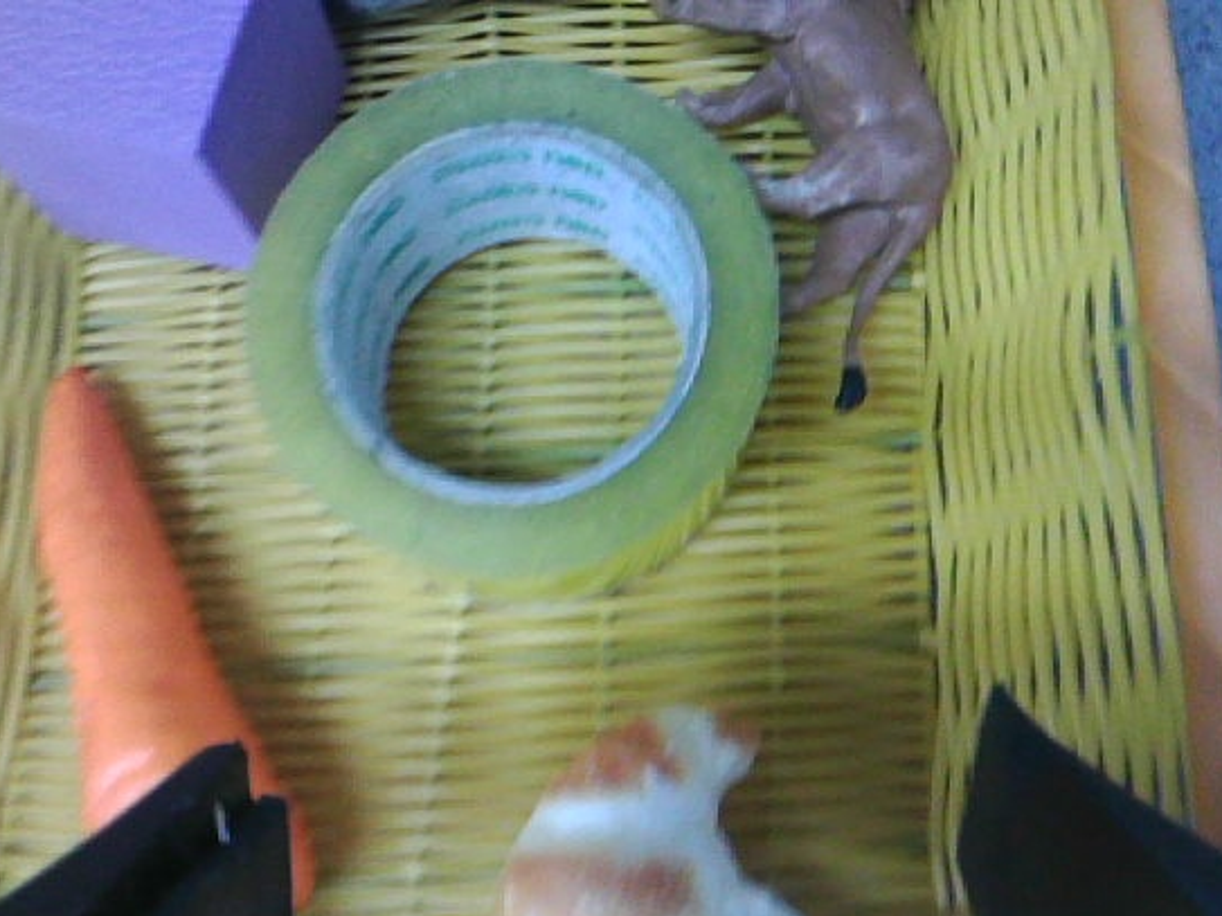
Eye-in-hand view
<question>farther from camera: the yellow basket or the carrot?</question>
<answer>yellow basket</answer>
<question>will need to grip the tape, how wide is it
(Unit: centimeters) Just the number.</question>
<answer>11.2</answer>
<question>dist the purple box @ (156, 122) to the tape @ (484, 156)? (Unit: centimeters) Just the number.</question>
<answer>6.8</answer>
